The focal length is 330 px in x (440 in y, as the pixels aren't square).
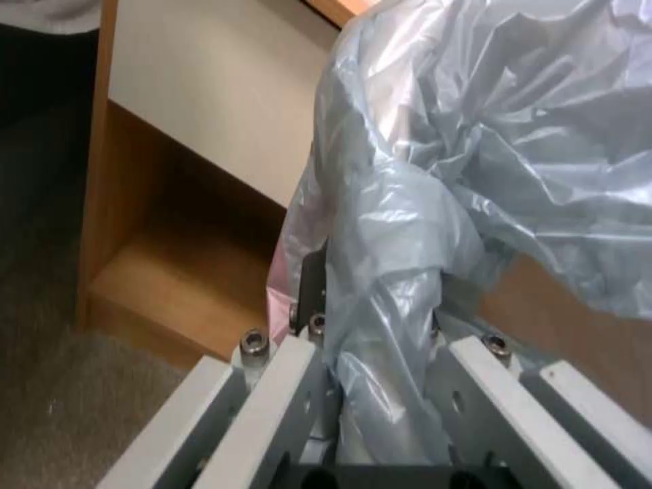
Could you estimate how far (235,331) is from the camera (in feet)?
1.738

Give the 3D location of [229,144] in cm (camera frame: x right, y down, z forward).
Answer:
(-9.3, -7.3, 32.2)

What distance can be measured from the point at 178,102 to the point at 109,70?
7.0 centimetres

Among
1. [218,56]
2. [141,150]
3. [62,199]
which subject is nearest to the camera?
[218,56]

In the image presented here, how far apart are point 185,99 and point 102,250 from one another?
251mm

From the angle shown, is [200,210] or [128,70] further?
[200,210]

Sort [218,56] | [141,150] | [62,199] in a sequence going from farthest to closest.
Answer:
1. [62,199]
2. [141,150]
3. [218,56]

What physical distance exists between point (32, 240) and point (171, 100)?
1.256ft

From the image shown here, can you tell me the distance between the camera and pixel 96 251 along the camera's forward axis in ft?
1.444

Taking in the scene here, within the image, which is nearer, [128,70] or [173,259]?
[128,70]

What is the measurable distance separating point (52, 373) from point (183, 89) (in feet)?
1.189

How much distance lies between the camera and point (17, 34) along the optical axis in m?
0.318

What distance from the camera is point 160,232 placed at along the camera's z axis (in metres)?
0.572

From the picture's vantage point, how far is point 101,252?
17.96 inches

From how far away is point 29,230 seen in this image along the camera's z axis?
0.515 m

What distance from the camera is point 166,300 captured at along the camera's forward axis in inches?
19.62

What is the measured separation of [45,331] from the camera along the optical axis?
0.466 metres

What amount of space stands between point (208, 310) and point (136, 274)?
11.3 centimetres

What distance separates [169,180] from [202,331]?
0.257 meters

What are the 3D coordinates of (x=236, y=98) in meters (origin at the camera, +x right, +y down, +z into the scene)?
(-0.083, -0.101, 0.304)

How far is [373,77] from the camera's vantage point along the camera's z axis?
0.121 m

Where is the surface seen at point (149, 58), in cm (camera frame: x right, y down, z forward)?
(-16.1, -12.8, 30.1)

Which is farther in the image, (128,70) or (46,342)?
(46,342)
